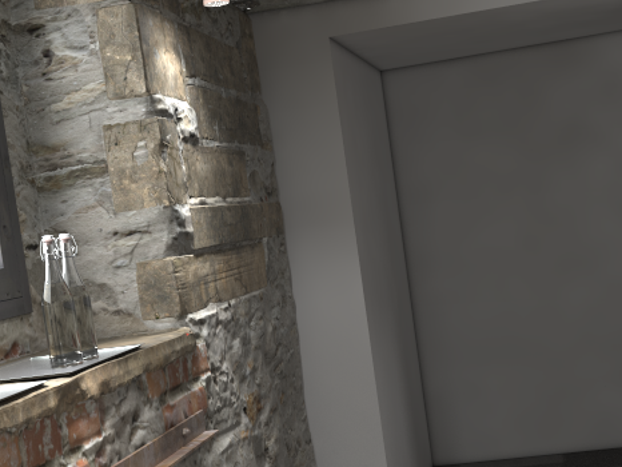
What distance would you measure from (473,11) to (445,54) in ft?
3.77

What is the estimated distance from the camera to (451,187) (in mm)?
5880

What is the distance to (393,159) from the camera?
5.94 metres

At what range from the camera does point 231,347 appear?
3.75 meters

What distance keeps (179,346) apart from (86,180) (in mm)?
561

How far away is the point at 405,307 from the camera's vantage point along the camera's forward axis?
5.71 metres

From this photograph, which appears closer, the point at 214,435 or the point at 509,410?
the point at 214,435

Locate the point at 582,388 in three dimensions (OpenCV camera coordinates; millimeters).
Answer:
(1350, 772, 5787)

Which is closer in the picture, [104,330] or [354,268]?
[104,330]

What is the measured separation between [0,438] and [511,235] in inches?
157

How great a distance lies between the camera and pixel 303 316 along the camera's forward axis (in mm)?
4660

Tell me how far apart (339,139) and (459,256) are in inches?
59.4

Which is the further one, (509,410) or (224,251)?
(509,410)

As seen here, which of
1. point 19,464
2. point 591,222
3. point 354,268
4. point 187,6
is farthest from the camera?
point 591,222

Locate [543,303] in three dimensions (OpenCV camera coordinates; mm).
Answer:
(1157, 348, 5810)

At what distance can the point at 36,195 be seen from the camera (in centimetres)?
338

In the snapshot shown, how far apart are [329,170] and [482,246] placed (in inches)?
59.2

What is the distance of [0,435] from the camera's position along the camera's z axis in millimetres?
2176

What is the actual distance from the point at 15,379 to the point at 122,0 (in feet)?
4.04

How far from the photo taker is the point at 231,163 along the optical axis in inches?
159

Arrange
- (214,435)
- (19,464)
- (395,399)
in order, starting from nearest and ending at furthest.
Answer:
(19,464), (214,435), (395,399)

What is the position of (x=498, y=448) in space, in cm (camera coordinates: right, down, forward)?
(95, 109, 589)

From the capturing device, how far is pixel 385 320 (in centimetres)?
505
